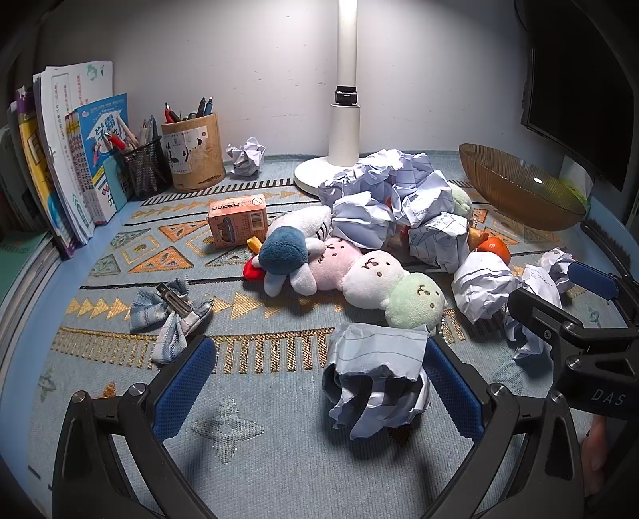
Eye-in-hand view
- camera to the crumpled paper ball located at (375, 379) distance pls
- Approximately 0.095 meters
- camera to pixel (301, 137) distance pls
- Approximately 0.405 meters
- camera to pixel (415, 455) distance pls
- Approximately 0.101 meters
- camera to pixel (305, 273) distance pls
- Approximately 0.172 meters
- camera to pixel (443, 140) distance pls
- Approximately 0.420 meters
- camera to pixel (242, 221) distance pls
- Approximately 0.224 meters
